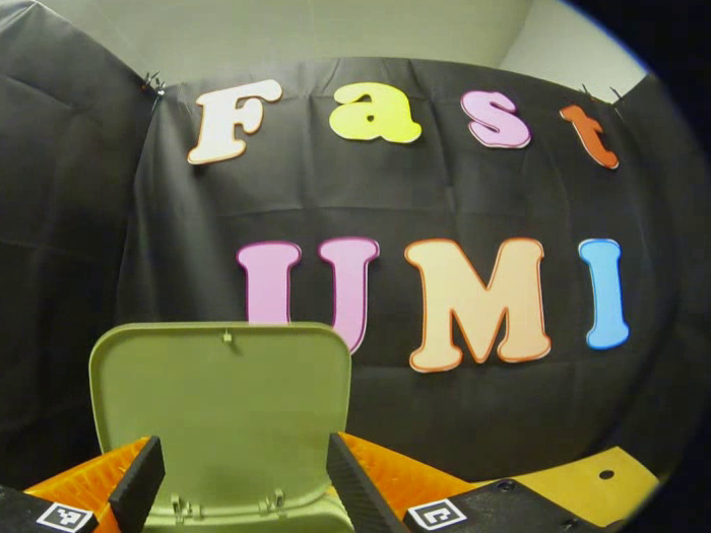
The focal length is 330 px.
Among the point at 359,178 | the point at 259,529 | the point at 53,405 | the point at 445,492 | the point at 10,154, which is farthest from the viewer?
the point at 359,178

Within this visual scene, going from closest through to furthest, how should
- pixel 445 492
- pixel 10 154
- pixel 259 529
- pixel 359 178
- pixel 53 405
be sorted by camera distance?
pixel 445 492 < pixel 259 529 < pixel 10 154 < pixel 53 405 < pixel 359 178

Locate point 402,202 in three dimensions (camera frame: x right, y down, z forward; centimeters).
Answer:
(11.1, -15.9, 70.1)

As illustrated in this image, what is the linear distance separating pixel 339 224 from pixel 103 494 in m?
0.664

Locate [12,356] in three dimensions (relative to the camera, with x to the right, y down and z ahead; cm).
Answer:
(-55.4, 16.7, 28.0)

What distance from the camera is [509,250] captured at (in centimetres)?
67.0

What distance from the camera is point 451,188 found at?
0.709 meters

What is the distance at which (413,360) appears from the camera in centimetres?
63.5

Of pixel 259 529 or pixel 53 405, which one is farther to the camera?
pixel 53 405

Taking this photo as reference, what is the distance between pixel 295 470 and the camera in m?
0.210

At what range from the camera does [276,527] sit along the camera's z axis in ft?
0.601

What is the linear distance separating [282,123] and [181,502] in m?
0.876

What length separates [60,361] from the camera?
0.405 m

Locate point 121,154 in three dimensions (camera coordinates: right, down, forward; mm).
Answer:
(-573, -358, 627)

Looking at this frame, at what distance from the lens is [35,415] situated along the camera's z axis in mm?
299

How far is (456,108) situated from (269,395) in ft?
2.897

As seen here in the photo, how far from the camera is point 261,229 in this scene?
688mm

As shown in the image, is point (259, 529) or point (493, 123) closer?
point (259, 529)

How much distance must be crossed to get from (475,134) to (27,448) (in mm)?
1274

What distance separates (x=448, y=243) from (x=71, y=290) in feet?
2.647

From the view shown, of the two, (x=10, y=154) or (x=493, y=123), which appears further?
(x=493, y=123)

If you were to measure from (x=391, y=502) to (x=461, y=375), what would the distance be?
0.608 metres

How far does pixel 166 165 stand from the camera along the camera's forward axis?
720 mm
